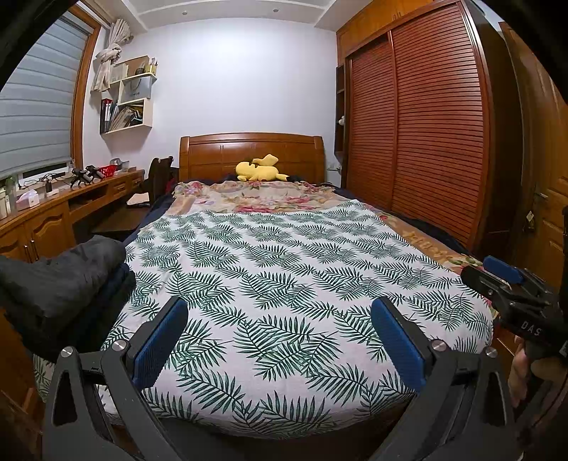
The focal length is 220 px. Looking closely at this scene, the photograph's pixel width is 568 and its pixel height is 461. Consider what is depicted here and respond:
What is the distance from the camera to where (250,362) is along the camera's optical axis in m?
0.320

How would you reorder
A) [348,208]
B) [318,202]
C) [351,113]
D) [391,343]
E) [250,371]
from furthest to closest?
[351,113] → [318,202] → [348,208] → [250,371] → [391,343]

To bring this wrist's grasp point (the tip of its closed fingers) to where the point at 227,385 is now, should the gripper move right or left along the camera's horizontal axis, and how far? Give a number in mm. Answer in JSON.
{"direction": "left", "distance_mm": 79}

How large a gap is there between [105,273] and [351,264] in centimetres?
67.2

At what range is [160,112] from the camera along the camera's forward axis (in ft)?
5.440

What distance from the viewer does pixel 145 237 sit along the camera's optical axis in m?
0.808

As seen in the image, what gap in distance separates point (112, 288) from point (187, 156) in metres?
1.767

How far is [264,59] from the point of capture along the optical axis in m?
1.667

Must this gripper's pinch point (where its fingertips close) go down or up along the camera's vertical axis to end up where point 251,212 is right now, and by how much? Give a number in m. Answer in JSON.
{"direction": "up", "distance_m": 0.182}

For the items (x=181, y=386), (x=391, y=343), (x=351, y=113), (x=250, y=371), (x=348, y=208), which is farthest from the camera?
(x=351, y=113)

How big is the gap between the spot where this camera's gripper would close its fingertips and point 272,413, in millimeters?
245

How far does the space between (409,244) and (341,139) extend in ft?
5.033

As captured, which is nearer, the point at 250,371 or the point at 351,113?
the point at 250,371

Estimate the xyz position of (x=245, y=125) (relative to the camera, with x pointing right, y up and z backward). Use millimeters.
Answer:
(-339, 1107, -1904)

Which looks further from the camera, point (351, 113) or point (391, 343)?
point (351, 113)

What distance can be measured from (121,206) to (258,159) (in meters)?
1.251

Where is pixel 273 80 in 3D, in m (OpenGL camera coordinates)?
(-0.064, 1.580, -1.775)

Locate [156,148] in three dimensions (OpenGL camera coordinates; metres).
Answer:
(-1.215, 0.902, -1.793)

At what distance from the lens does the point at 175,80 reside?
5.105 feet

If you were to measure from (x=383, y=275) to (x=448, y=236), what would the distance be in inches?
18.97

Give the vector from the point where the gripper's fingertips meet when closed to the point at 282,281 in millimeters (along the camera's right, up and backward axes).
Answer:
(6, -74, -441)

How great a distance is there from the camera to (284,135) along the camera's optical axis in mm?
1958

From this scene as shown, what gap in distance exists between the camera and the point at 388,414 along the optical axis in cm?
27.1

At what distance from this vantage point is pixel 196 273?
587 mm

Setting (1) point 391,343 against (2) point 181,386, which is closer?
(1) point 391,343

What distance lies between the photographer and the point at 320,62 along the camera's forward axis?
1.747m

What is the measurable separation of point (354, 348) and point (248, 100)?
217.2 centimetres
